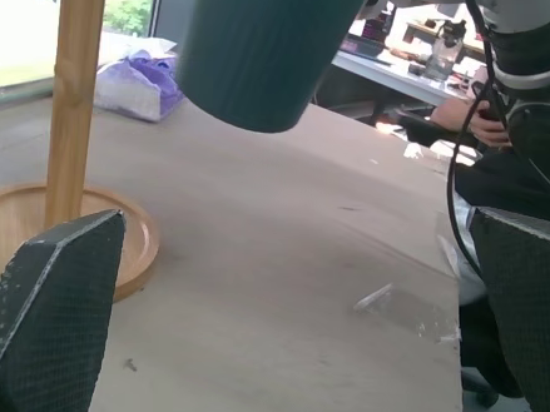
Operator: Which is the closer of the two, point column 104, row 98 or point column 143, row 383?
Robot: point column 143, row 383
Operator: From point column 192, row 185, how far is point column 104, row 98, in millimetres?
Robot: 165
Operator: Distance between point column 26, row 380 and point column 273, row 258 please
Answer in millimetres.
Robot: 315
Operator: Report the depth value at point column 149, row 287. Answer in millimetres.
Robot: 305
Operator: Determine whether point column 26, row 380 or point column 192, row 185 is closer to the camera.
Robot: point column 26, row 380
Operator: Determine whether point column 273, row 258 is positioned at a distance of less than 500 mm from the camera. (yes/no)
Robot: yes
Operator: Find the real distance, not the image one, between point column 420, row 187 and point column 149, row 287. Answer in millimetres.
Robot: 391
